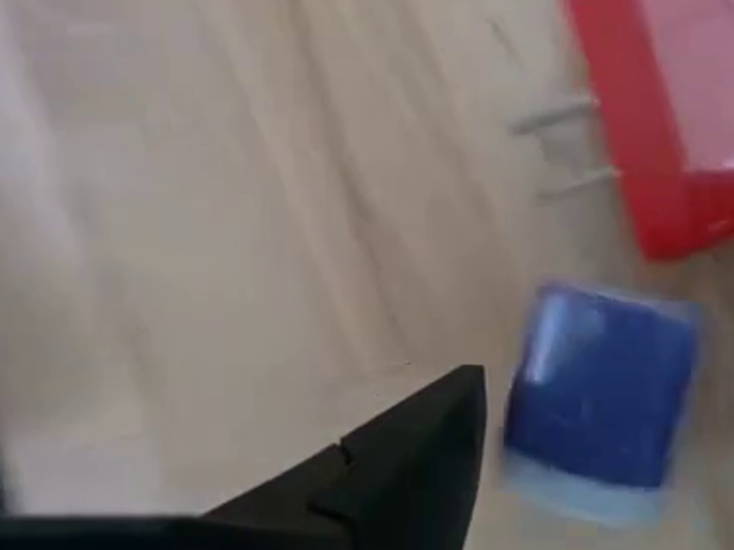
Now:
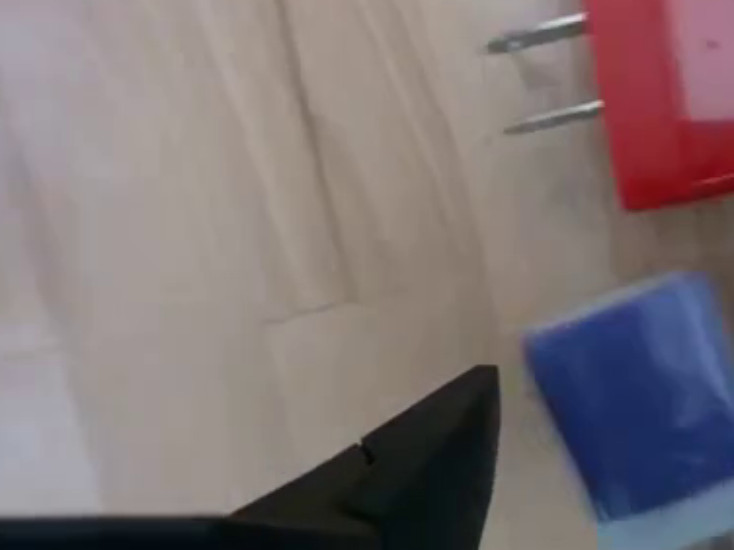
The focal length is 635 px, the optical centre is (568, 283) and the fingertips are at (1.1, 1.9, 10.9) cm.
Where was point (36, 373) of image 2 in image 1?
[127, 451]
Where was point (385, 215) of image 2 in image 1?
[433, 283]
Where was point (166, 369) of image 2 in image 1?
[244, 439]
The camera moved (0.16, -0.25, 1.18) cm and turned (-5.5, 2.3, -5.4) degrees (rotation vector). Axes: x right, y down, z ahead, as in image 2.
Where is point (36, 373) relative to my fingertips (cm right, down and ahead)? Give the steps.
Same point in image 1: (127, 451)
Lens distortion: small
With the camera's turn undone = (127, 451) rotated by (5.5, -2.3, 5.4) degrees = (85, 348)
Parallax in x = 85 − 36 = 49 px
Pixels from centre = 85 − 568 = -483 px
Depth = (focal length × move right − pixels from centre × move ahead) / parallax = (635 × 0.16 − (-483) × 1.18) / 49 = (101.6 − (-569.94)) / 49 = 671.54 / 49 = 13.7 cm
Right of the camera = (x − centre x) × depth / focal length = (36 − 568) × 13.7 / 635 = -11.5 cm
Down from the camera = (y − centre y) × depth / focal length = (373 − 283) × 13.7 / 635 = 1.9 cm
From the fingertips = (right, down, depth) − fingertips = (-11.5, 1.9, 13.7) − (1.1, 1.9, 10.9) = (-12.6, 0.0, 2.8) cm
Between the fingers? no
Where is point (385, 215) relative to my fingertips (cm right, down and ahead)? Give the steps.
Same point in image 1: (433, 283)
Lens distortion: small
With the camera's turn undone = (433, 283) rotated by (5.5, -2.3, 5.4) degrees = (409, 208)
Parallax in x = 409 − 385 = 24 px
Pixels from centre = 409 − 568 = -159 px
Depth = (focal length × move right − pixels from centre × move ahead) / parallax = (635 × 0.16 − (-159) × 1.18) / 24 = (101.6 − (-187.62)) / 24 = 289.22 / 24 = 12.1 cm
Right of the camera = (x − centre x) × depth / focal length = (385 − 568) × 12.1 / 635 = -3.5 cm
Down from the camera = (y − centre y) × depth / focal length = (215 − 283) × 12.1 / 635 = -1.3 cm
From the fingertips = (right, down, depth) − fingertips = (-3.5, -1.3, 12.1) − (1.1, 1.9, 10.9) = (-4.6, -3.2, 1.2) cm
Between the fingers? no
